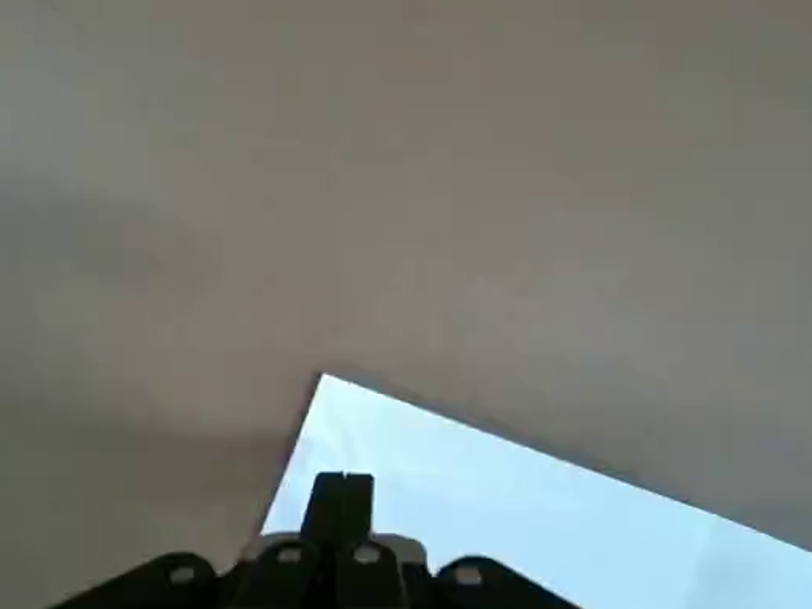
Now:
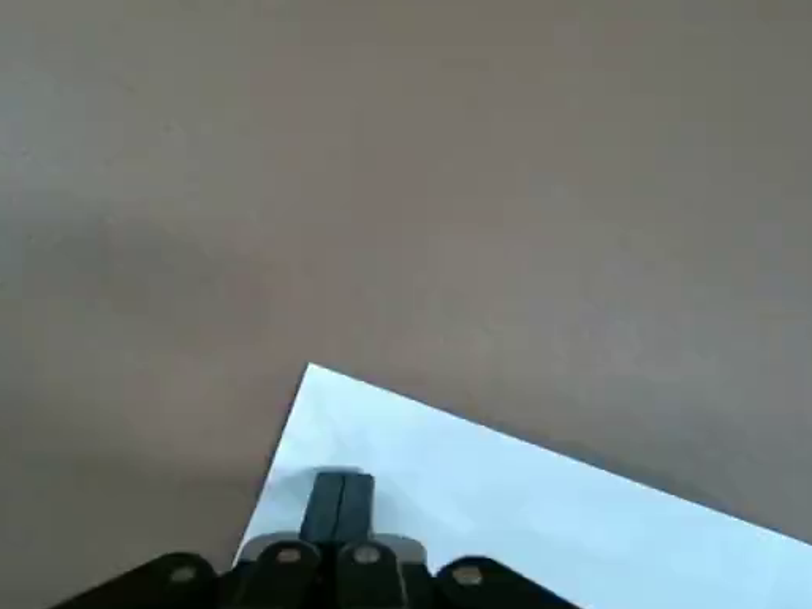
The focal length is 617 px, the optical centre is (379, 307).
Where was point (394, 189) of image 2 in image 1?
[402, 224]
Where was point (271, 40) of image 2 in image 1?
[299, 95]
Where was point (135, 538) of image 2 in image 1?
[181, 516]
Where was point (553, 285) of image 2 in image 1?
[534, 307]
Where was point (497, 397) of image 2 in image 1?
[485, 401]
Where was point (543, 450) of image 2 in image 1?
[522, 445]
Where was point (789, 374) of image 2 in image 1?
[729, 383]
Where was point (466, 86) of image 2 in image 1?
[464, 136]
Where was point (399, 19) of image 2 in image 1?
[409, 78]
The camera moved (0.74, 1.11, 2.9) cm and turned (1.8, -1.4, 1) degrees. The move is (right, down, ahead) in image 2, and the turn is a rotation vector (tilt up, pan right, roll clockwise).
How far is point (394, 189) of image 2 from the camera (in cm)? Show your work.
Match in image 1: (402, 224)
Lens distortion: small
With the camera's turn undone = (402, 224) rotated by (-1.8, 1.4, -1) degrees = (416, 243)
Parallax in y = 243 - 189 = 54 px
Pixels from centre = 243 - 307 = -64 px
Depth = (focal length * move down - pixels from centre * move ahead) / parallax = (617 * 1.11 - (-64) * 2.9) / 54 = (684.87 - (-185.6)) / 54 = 870.47 / 54 = 16.1 cm
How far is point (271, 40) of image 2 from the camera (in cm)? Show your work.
Match in image 1: (299, 95)
Lens distortion: small
With the camera's turn undone = (299, 95) rotated by (-1.8, 1.4, -1) degrees = (312, 118)
Parallax in y = 118 - 40 = 78 px
Pixels from centre = 118 - 307 = -189 px
Depth = (focal length * move down - pixels from centre * move ahead) / parallax = (617 * 1.11 - (-189) * 2.9) / 78 = (684.87 - (-548.1)) / 78 = 1232.97 / 78 = 15.8 cm
